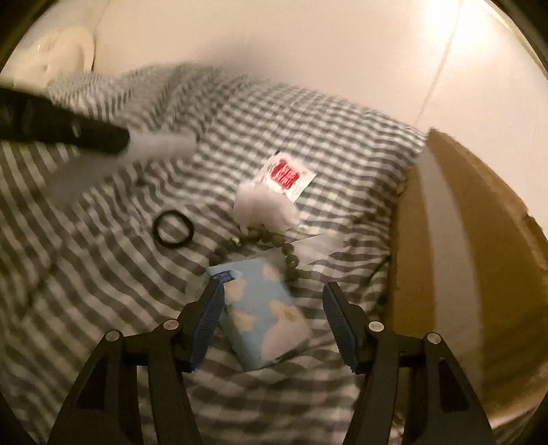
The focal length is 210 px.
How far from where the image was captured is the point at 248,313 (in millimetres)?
120

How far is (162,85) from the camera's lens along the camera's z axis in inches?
10.07

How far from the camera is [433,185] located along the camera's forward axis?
13.8cm

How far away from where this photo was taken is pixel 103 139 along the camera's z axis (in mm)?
72

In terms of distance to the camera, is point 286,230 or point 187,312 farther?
point 286,230

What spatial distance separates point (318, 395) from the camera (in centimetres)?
9.8

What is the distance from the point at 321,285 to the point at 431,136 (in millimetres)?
203

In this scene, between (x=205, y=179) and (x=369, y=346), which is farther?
(x=205, y=179)

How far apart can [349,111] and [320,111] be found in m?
0.047

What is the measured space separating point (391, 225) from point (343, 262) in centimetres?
9.7

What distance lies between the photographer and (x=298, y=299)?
16.6cm

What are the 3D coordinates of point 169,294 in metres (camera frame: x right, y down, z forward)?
(-0.081, 0.050, 0.144)

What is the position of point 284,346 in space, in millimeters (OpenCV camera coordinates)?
(6, 71, 113)

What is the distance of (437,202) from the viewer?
0.404 ft

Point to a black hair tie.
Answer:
(173,228)

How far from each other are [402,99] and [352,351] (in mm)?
420

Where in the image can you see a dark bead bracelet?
(271, 240)

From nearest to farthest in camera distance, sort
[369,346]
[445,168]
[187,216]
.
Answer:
[369,346] < [445,168] < [187,216]

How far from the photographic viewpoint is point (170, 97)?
248 mm
